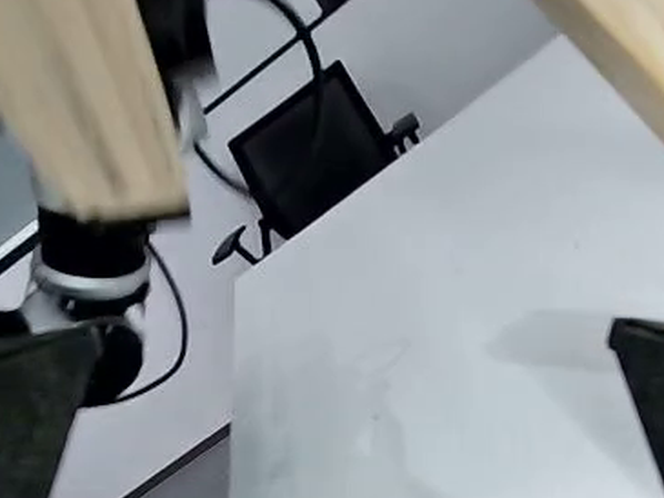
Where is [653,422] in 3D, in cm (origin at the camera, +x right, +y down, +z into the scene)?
(5.0, 2.7, 8.4)

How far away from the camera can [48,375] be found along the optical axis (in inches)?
3.12

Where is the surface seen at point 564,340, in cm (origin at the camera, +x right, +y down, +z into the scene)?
(12.8, 5.1, 30.0)

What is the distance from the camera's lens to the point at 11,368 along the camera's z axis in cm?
7.2

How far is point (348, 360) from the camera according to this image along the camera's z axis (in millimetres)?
413

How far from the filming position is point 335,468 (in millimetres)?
323

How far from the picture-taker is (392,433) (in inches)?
12.58

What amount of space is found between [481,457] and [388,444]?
63mm

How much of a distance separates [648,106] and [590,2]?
3.6 centimetres

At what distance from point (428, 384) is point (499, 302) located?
7.5 cm

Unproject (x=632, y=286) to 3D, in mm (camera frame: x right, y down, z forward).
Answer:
(165, 21, 305)

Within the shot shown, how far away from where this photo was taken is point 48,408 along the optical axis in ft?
0.258

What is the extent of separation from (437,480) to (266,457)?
0.482ft

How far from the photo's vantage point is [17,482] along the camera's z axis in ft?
0.233

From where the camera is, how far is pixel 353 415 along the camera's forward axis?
355 millimetres

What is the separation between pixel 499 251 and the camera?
1.365 ft

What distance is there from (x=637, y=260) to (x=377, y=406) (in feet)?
0.577

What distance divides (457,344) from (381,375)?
0.189 feet
